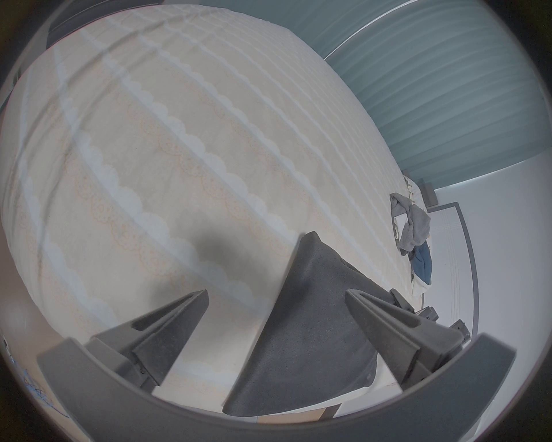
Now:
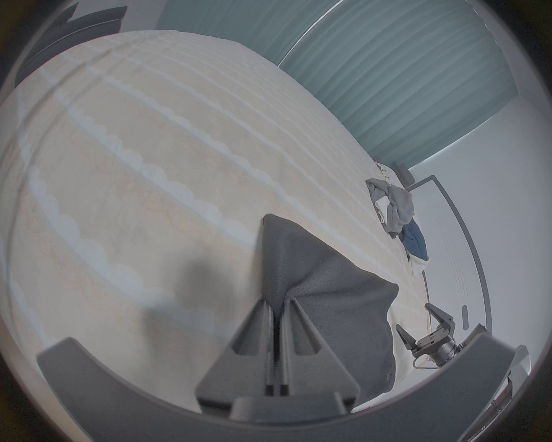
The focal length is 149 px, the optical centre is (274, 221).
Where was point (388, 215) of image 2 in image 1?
[403, 233]
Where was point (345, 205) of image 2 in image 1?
[366, 216]
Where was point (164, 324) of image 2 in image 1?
[212, 292]
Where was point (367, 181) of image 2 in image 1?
[391, 195]
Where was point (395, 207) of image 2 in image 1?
[411, 226]
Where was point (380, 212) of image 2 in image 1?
[397, 228]
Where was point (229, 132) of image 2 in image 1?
[280, 131]
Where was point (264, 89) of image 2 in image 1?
[311, 86]
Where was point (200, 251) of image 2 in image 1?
[248, 238]
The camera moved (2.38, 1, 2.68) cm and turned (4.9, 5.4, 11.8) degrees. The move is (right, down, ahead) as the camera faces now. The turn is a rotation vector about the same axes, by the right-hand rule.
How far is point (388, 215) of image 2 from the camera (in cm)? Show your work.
Same point in image 1: (403, 233)
Lens distortion: too large to triangulate
Depth by eye ≈ 41.1 cm
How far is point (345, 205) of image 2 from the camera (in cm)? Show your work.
Same point in image 1: (366, 216)
Lens distortion: too large to triangulate
Depth by eye ≈ 29.2 cm
